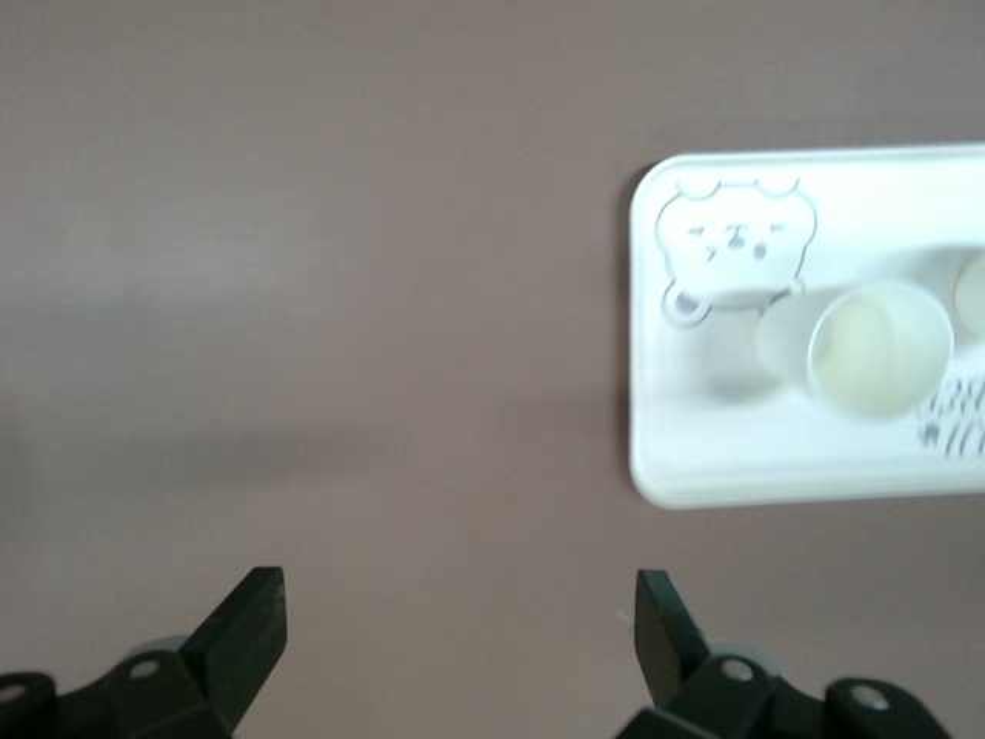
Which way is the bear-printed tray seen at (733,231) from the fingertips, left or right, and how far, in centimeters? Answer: Right by 16 cm
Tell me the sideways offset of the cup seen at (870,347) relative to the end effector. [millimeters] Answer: Right by 237 mm
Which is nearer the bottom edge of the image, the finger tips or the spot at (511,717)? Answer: The spot at (511,717)
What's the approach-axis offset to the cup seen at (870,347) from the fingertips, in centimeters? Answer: 20 cm
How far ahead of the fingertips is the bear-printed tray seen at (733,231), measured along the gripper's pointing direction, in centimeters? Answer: 22 cm
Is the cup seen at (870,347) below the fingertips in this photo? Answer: No
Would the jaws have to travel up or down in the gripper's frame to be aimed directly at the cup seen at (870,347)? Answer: Up
